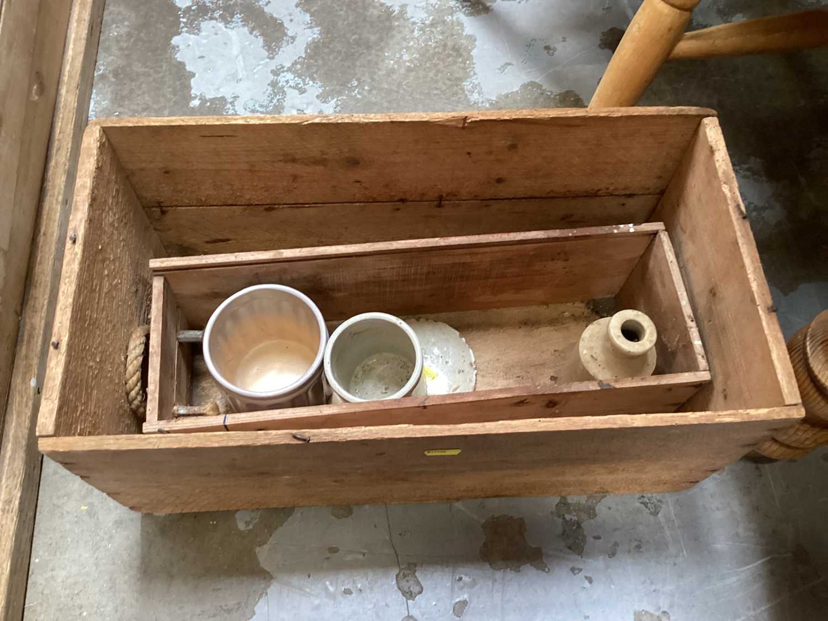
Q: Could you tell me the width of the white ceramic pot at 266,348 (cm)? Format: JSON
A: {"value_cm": 13.0}
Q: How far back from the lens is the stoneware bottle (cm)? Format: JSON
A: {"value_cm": 82.9}
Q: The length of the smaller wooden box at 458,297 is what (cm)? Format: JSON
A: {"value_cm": 56.6}
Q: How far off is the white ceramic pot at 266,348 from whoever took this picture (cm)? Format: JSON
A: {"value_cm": 92.7}
